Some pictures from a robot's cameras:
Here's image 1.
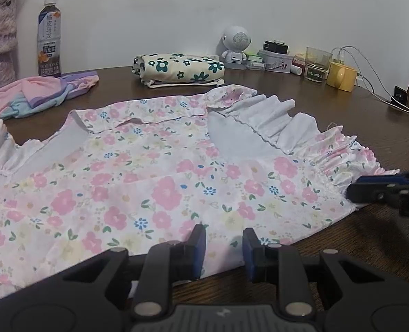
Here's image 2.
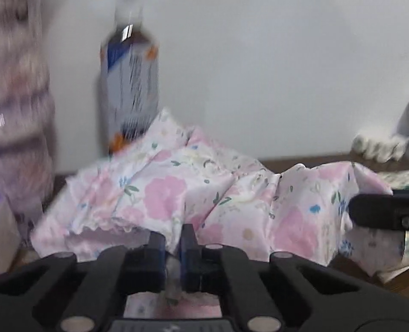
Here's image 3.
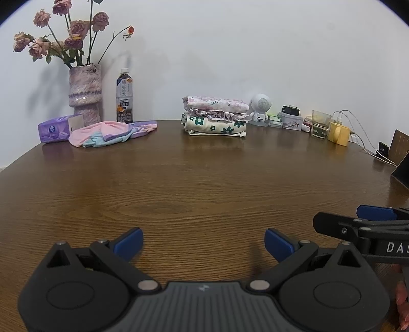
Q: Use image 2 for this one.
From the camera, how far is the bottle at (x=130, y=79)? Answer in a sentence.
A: I'd estimate 12.2 inches.
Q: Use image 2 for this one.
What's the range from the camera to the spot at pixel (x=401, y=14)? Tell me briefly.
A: 17.1 inches or so.
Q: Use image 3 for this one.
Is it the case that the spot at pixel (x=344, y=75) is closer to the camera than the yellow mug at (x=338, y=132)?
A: nope
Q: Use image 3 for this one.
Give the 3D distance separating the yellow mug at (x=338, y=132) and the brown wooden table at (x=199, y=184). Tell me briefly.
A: Just about 26.2 inches.
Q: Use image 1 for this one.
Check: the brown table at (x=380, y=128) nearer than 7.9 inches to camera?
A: nope
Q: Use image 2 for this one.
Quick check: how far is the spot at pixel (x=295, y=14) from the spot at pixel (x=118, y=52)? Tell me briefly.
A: Straight line: 10.0 inches.
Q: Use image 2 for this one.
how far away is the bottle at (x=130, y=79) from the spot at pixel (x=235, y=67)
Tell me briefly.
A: Around 6.3 inches, point to point.
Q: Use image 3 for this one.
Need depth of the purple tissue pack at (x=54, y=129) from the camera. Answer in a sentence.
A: It's roughly 16.8 inches from the lens.
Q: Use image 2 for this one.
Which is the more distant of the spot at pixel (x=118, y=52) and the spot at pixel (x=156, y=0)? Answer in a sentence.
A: My answer is the spot at pixel (x=156, y=0).
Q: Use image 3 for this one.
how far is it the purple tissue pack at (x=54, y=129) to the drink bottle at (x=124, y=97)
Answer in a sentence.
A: The distance is about 10.9 inches.
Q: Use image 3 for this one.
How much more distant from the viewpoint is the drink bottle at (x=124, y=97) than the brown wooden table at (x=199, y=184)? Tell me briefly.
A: Around 12.5 inches, I think.
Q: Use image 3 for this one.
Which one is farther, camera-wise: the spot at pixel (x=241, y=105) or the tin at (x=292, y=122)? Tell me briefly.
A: the tin at (x=292, y=122)
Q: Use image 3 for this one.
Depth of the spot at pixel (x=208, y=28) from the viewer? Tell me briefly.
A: Close to 22.2 inches.
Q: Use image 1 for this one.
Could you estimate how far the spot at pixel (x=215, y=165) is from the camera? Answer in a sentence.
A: It's roughly 9.5 inches from the lens.
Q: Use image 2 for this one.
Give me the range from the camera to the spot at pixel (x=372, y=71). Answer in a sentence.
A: That's 18.6 inches.
